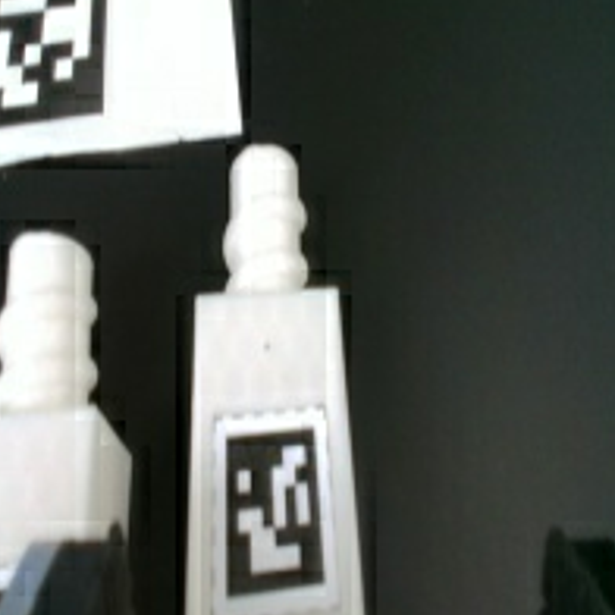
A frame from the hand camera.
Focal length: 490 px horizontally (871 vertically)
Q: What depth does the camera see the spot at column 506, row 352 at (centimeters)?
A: 16.1 cm
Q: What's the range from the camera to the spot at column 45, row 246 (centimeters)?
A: 12.1 cm
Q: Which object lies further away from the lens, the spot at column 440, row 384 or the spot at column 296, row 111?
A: the spot at column 296, row 111
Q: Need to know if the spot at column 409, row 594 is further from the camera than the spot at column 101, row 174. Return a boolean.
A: false
